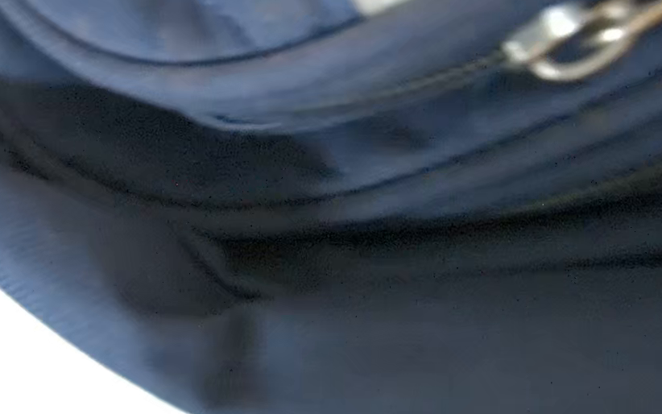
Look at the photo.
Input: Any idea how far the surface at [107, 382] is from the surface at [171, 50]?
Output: 154 mm
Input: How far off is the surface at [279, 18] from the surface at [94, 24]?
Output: 25 mm
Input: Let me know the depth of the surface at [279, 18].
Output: 62 mm
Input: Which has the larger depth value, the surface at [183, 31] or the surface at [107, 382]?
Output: the surface at [107, 382]
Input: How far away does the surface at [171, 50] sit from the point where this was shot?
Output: 64 mm
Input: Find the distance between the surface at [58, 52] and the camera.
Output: 69 mm
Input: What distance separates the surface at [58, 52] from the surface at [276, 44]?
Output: 32 mm
